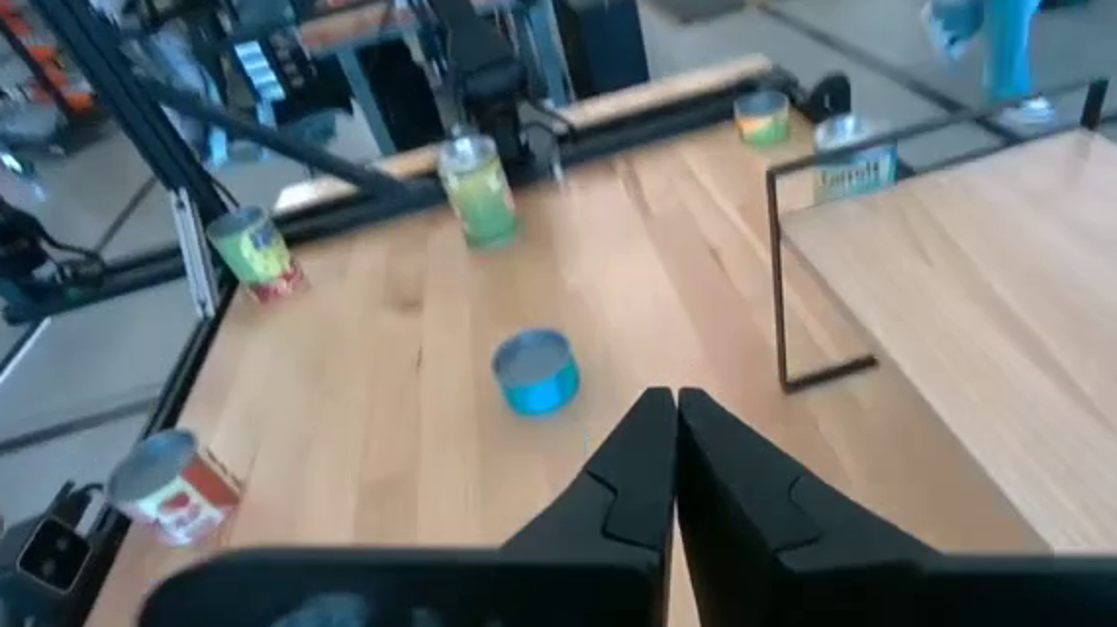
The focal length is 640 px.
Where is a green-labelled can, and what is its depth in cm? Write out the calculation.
Position in the image: (469, 165)
Opposite edges: (460, 138), (496, 246)
Apparent size = sqrt((496 - 460)^2 + (246 - 138)^2) = 114 px
Real size ≈ 11.9 cm
Depth = focal length * real size / apparent size = 640 * 11.9 / 114 = 66.8 cm
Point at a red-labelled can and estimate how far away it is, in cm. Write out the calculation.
Position in the image: (173, 488)
Opposite edges: (133, 448), (215, 530)
Apparent size = sqrt((215 - 133)^2 + (530 - 448)^2) = 116 px
Real size ≈ 8.6 cm
Depth = focal length * real size / apparent size = 640 * 8.6 / 116 = 47.4 cm
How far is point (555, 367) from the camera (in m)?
0.488
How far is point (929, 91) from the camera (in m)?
2.586
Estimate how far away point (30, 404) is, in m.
2.180
